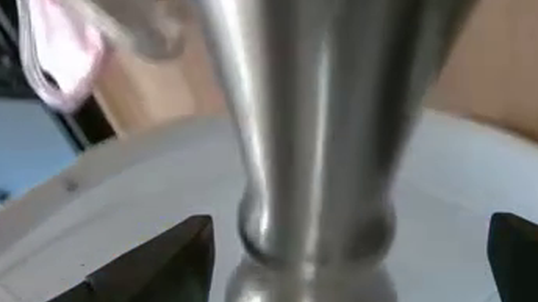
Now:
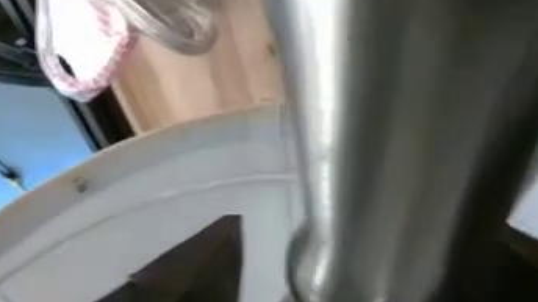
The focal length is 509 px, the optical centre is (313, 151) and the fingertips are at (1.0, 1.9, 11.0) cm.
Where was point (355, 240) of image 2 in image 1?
[286, 190]
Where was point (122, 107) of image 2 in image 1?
[107, 116]
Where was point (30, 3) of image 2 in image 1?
[14, 26]
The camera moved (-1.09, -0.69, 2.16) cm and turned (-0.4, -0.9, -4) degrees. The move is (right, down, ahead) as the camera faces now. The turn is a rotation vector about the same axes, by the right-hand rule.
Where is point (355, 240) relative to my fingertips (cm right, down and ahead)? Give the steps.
In image 1: (286, 190)
Lens distortion: small
Without the rotation = (286, 190) rotated by (0.4, 0.9, 4) degrees = (291, 185)
Parallax in x = 291 − 355 = -64 px
Pixels from centre = 291 − 313 = -22 px
Depth = (focal length × move right − pixels from centre × move ahead) ÷ parallax = (509 × (-1.09) − (-22) × 2.16) ÷ (-64) = (-554.81 − (-47.52)) ÷ (-64) = -507.29 ÷ (-64) = 7.9 cm
Right of the camera = (x − centre x) × depth ÷ focal length = (355 − 313) × 7.9 ÷ 509 = 0.7 cm
Down from the camera = (y − centre y) × depth ÷ focal length = (240 − 151) × 7.9 ÷ 509 = 1.4 cm
From the fingertips = (right, down, depth) − fingertips = (0.7, 1.4, 7.9) − (1.0, 1.9, 11.0) = (-0.3, -0.5, -3.1) cm
Between the fingers? maybe
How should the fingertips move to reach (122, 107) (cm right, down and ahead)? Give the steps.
In image 1: (107, 116)
Lens distortion: small
Without the rotation = (107, 116) rotated by (0.4, 0.9, 4) degrees = (119, 99)
Parallax in y = 99 − 107 = -8 px, too small to triangulate
Depth by eye ≈ 29.9 cm
Right of the camera = (x − centre x) × depth ÷ focal length = (122 − 313) × 29.9 ÷ 509 = -11.2 cm
Down from the camera = (y − centre y) × depth ÷ focal length = (107 − 151) × 29.9 ÷ 509 = -2.6 cm
From the fingertips = (right, down, depth) − fingertips = (-11.2, -2.6, 29.9) − (1.0, 1.9, 11.0) = (-12.2, -4.5, 18.9) cm
Between the fingers? no
